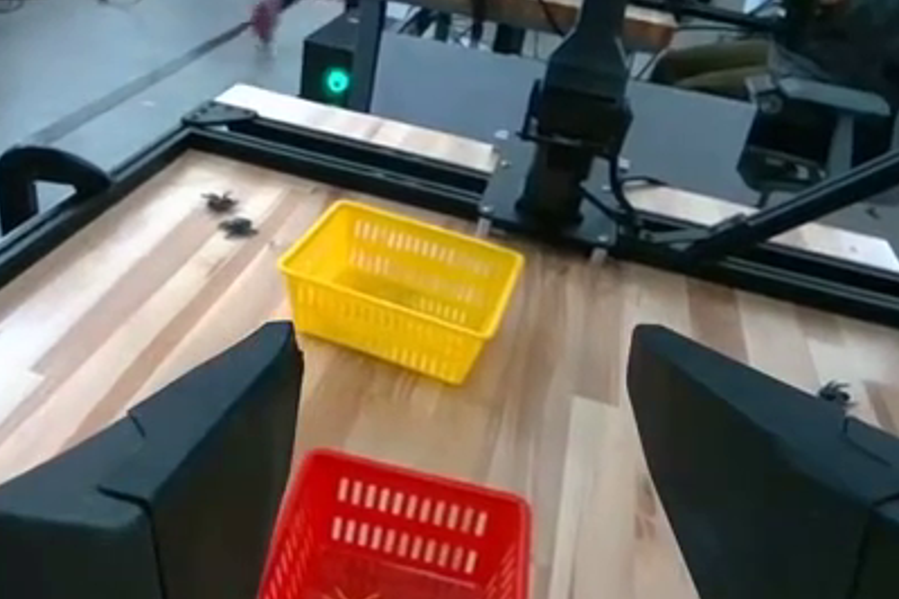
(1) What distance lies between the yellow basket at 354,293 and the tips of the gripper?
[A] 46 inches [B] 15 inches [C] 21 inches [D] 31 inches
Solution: B
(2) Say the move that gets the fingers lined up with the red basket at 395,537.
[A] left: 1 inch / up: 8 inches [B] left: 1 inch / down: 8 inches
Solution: B
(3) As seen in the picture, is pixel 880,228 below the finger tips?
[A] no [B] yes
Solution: A
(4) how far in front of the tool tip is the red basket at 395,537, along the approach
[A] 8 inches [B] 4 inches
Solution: A
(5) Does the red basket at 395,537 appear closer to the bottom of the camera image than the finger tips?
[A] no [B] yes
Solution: B
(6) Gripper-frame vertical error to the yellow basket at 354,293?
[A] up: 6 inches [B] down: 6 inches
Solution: B
